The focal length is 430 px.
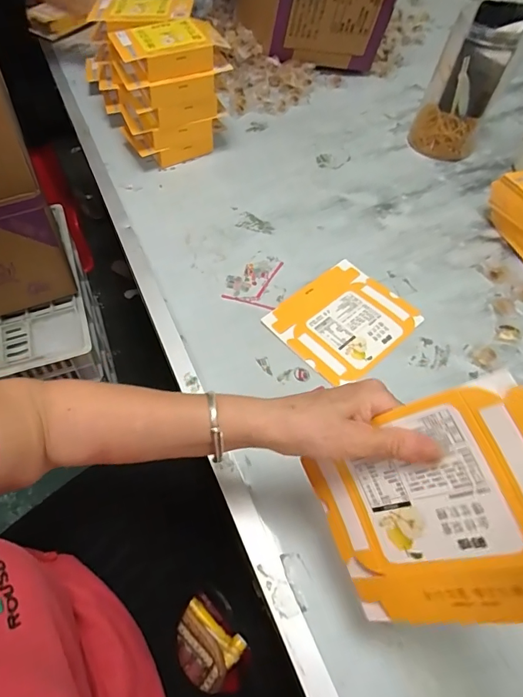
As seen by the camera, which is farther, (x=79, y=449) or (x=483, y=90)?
(x=483, y=90)

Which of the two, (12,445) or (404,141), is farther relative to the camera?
(404,141)

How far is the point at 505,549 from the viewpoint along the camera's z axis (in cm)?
28.7

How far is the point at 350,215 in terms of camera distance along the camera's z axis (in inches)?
27.53

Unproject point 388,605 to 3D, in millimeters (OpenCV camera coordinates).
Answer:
(86, 184, 341)

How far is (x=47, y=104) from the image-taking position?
93.9 centimetres

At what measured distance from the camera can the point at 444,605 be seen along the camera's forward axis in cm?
31.6

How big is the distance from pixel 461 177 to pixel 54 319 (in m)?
0.79

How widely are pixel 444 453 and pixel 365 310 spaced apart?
31.2 cm

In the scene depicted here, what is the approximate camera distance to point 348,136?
81.0cm

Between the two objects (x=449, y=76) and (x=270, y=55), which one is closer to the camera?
(x=449, y=76)

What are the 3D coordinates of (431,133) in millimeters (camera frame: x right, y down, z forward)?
(279, -375, 770)

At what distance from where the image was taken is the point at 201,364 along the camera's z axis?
536mm

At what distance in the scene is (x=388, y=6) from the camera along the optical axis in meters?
0.83

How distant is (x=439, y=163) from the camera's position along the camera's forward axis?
788 millimetres

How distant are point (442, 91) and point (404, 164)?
123 millimetres

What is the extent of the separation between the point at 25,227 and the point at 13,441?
48.2 centimetres

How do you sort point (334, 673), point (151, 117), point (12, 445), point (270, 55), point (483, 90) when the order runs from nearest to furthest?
1. point (12, 445)
2. point (334, 673)
3. point (151, 117)
4. point (483, 90)
5. point (270, 55)

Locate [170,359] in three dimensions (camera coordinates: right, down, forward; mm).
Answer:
(-126, 12, 547)

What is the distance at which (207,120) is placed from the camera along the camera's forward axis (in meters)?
0.68

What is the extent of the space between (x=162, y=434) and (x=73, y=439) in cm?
7.2

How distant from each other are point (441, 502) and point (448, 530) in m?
0.02

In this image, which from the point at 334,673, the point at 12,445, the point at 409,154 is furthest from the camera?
the point at 409,154
